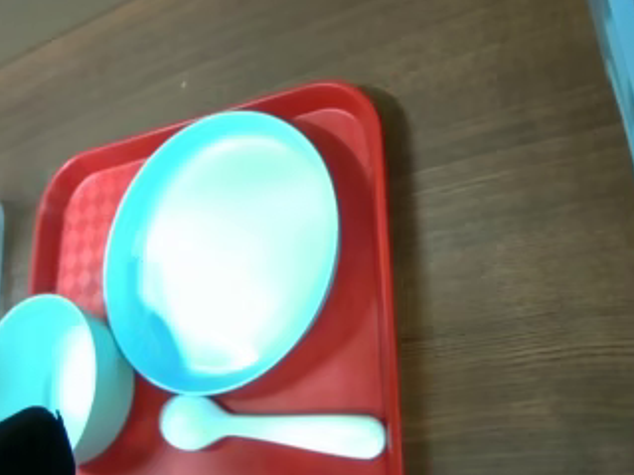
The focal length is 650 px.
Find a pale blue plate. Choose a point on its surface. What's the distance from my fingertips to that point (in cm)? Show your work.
Where the fingertips would meet: at (361, 442), depth ≈ 9.5 cm
Pale blue plate: at (221, 253), depth ≈ 43.1 cm
Forward = object depth - fingertip depth = 43.1 - 9.5 = 33.6 cm
Right of the fingertips ≈ -9.4 cm
Down from the fingertips ≈ -0.3 cm
Straight-line distance = √(forward² + right² + down²) = √(33.6² + (-9.4)² + (-0.3)²) = 34.9 cm
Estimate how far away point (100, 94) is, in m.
0.544
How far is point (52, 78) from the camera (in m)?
0.581
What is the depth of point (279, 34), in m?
0.469
